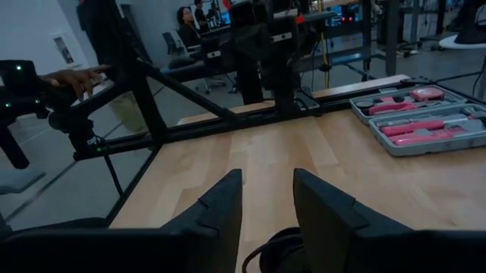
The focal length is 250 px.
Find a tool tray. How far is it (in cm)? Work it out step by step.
Location: (452, 98)
Endpoints: (353, 112), (449, 91)
Size in pixels = √((449 − 353)² + (112 − 91)²) = 98 px
Physical size ≈ 21.4 cm
Depth = focal length × physical size / size in pixels = 250 × 21.4 / 98 = 54.6 cm
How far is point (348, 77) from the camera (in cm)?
322.0
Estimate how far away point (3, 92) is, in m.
0.541
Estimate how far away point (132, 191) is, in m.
0.512
